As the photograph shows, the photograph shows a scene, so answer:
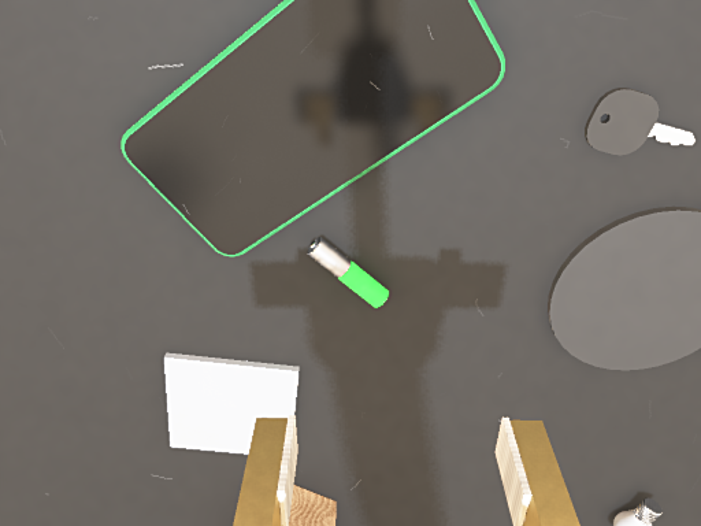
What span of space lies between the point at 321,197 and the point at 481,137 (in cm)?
7.2

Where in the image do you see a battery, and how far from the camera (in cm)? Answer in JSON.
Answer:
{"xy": [348, 271], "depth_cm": 25.3}

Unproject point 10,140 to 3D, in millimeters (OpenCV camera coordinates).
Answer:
(-145, -52, 232)

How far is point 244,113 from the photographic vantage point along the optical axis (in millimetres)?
216

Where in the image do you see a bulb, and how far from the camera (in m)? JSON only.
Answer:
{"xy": [640, 514], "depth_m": 0.344}

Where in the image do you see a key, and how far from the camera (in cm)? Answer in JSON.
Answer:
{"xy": [629, 123], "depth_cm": 22.2}

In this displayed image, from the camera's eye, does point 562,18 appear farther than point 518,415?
No

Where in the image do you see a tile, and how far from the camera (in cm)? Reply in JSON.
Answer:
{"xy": [223, 400], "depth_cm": 30.8}

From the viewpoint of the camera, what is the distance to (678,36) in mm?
206

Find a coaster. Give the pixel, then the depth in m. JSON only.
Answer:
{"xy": [631, 292], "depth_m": 0.264}

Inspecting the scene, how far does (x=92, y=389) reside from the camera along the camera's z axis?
0.310 metres

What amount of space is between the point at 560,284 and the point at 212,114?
6.94 inches

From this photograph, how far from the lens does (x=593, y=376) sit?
11.77 inches

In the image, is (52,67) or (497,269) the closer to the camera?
(52,67)

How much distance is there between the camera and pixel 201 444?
328 mm

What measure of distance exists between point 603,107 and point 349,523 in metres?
0.305

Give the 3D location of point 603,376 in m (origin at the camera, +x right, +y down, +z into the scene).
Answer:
(0.138, 0.062, 0.299)

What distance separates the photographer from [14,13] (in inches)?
8.08

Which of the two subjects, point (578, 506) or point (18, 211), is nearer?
point (18, 211)

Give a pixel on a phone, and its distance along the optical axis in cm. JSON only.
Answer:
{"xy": [308, 108], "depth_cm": 21.5}

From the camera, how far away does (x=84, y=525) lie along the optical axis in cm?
38.0

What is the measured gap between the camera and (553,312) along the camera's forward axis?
272mm

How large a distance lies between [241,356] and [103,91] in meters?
0.147
